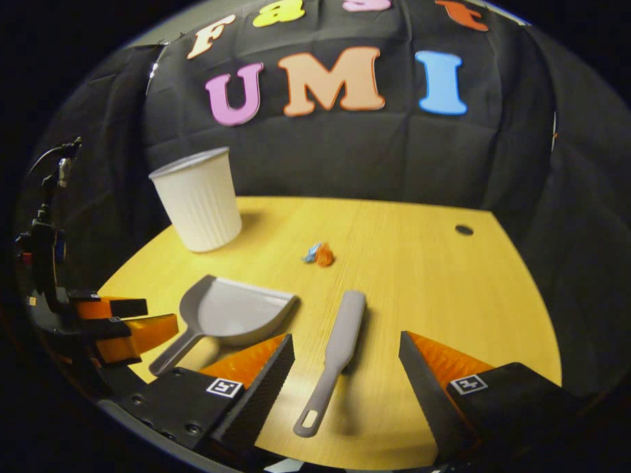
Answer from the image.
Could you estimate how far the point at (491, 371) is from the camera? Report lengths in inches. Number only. 2.1
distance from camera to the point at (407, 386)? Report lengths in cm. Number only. 18.4
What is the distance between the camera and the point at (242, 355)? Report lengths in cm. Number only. 10.6
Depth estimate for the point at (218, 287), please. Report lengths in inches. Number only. 14.3
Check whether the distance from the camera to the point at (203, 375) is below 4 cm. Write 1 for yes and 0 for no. 0
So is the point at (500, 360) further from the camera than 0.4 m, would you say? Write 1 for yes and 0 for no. 0
